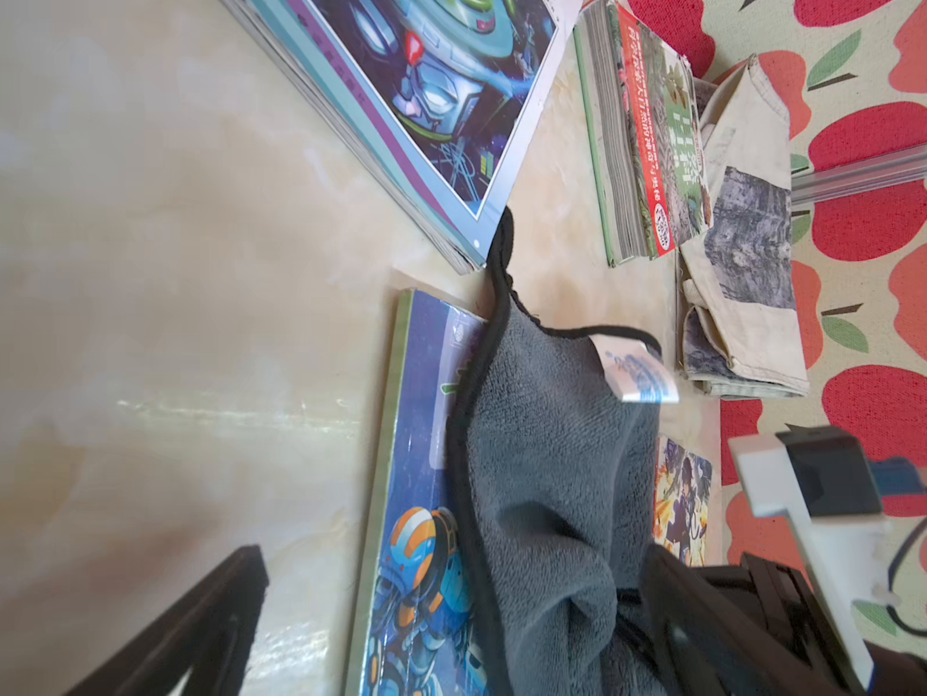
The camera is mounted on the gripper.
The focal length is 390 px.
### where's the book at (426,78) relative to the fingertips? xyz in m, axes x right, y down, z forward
(-0.011, -0.156, 0.072)

